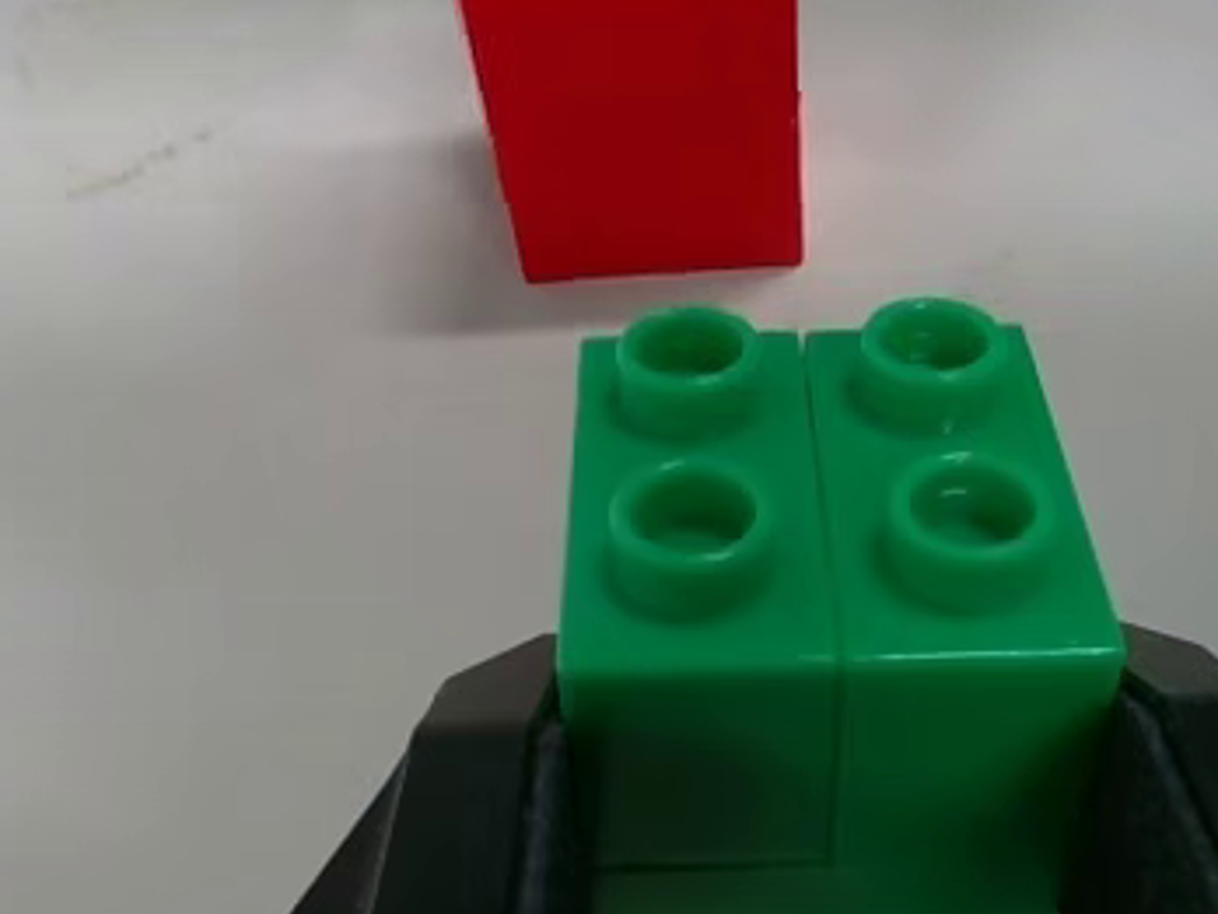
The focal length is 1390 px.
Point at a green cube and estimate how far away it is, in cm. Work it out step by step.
Pixel: (817, 635)
Edge pixels: (562, 670), (1125, 645)
Span in pixels = sqrt((1125 - 562)^2 + (670 - 645)^2) = 564 px
Physical span: about 3.1 cm
Depth = focal length * physical span / span in pixels = 1390 * 3.1 / 564 = 7.6 cm
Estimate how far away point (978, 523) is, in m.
0.086
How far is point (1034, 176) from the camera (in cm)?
15.2
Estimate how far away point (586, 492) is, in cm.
8.9
